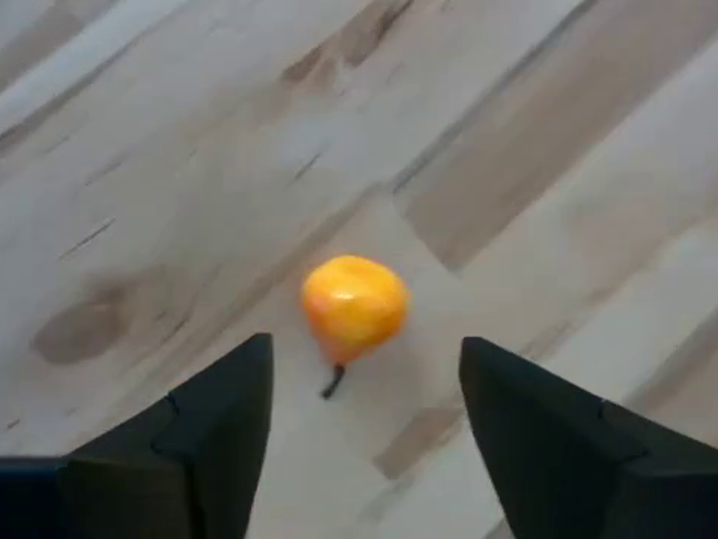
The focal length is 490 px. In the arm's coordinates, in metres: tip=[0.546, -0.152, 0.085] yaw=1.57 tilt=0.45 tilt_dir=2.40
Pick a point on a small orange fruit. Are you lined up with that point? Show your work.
Small orange fruit: pixel (353, 291)
Spot straight below the gripper: (322, 336)
Gap right in the picture ≈ 0.008 m
Gap up in the picture ≈ 0.013 m
Picture right, in the arm's axes = (cos(yaw), sin(yaw)) = (cos(1.57), sin(1.57)) = (0.001, 1.000)
Picture up, in the arm's axes = (-sin(yaw), cos(yaw)) = (-1.000, 0.001)
Move = gap right × picture right + gap up × picture up = 0.008 × (0.001, 1.000) + 0.013 × (-1.000, 0.001) = (-0.013, 0.008) m
New position = tip + move = (0.546, -0.152) + (-0.013, 0.008) = (0.533, -0.144) m
Length of the move = √((-0.013)² + 0.008²) = 0.015 m
Lined up (within 0.02 m)? 0.015 < 0.02, so yes
